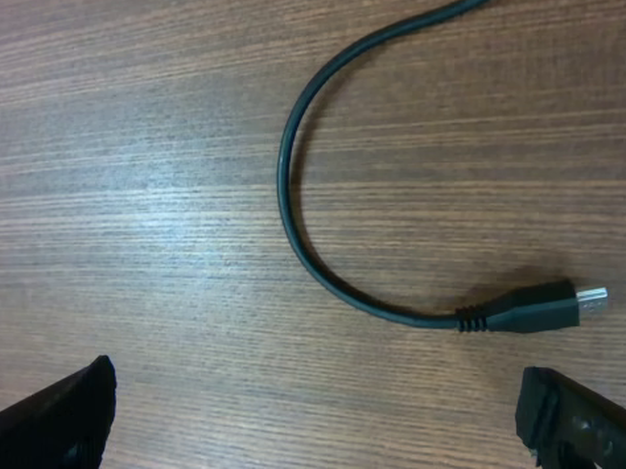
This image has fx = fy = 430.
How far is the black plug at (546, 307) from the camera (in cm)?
15.7
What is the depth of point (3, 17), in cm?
25.3
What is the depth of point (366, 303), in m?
0.19
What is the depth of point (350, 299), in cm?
18.7
